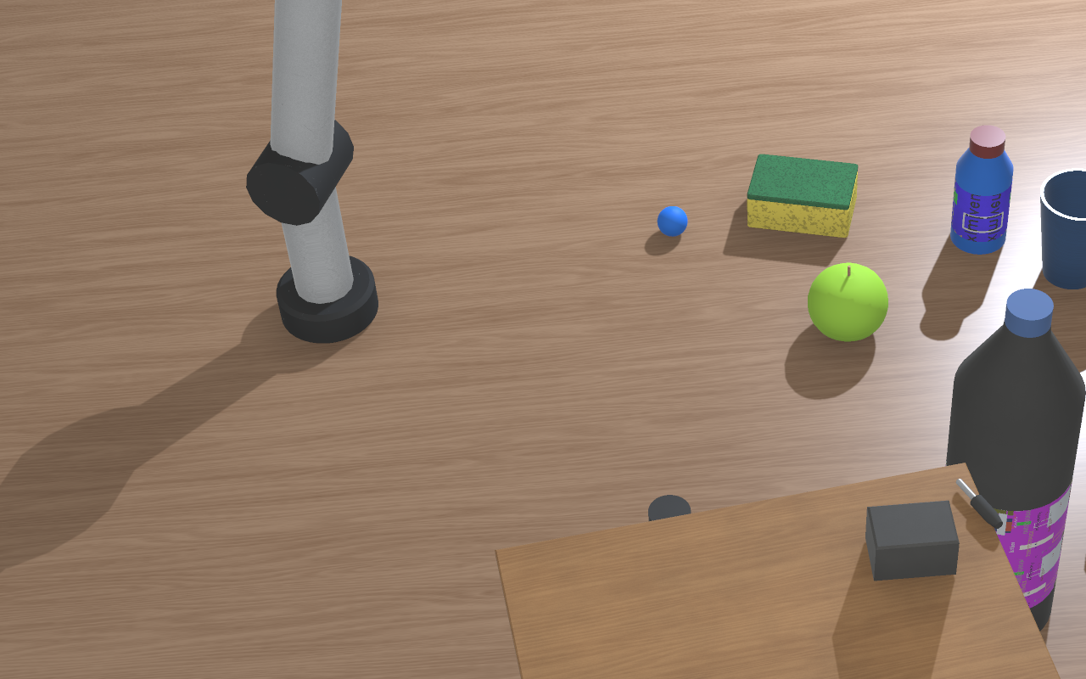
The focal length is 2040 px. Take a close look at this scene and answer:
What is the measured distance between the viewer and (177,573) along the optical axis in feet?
5.352

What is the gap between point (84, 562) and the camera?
1647 millimetres

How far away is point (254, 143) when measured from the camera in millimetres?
2015

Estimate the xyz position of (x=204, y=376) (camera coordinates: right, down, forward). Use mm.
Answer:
(-297, 32, 1788)

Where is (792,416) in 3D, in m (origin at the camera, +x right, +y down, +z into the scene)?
(0.207, 0.064, 1.701)

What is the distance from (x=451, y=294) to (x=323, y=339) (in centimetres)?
12.5

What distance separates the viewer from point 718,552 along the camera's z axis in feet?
3.958

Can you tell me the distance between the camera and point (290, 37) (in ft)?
5.184

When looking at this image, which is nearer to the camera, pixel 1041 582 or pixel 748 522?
pixel 748 522

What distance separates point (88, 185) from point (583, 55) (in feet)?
1.673

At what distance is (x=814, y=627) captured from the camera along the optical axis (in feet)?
3.814

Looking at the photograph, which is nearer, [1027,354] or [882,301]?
[1027,354]

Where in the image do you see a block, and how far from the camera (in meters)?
(911, 541), 1.163 meters

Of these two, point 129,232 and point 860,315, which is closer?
point 860,315

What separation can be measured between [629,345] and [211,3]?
700 millimetres

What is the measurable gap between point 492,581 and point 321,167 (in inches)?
14.61

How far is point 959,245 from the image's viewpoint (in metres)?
1.828

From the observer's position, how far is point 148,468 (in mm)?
1715
